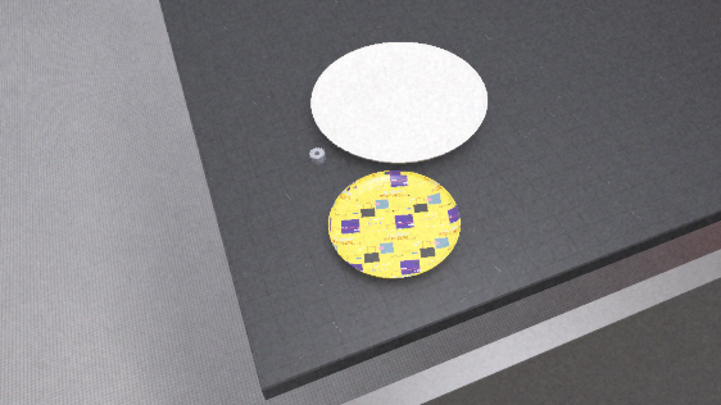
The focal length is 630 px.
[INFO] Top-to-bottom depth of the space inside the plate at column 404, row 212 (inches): 0.5
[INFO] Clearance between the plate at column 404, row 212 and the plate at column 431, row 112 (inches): 0.5
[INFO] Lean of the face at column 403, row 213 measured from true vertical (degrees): 90
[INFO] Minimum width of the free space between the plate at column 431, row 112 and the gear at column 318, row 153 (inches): 0.6
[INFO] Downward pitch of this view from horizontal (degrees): 52
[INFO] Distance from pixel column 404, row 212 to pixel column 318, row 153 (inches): 6.4
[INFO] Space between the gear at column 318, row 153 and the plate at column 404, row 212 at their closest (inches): 2.7
